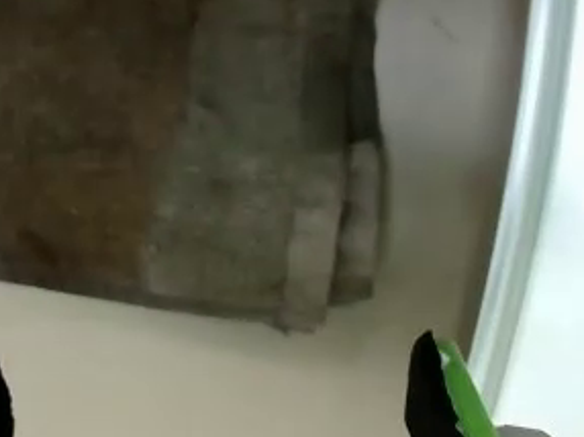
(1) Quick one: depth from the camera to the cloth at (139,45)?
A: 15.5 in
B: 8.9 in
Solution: B
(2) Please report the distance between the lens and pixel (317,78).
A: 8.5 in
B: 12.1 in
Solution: A
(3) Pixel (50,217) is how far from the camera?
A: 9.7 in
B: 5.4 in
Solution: A
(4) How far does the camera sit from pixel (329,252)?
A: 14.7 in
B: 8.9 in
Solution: B
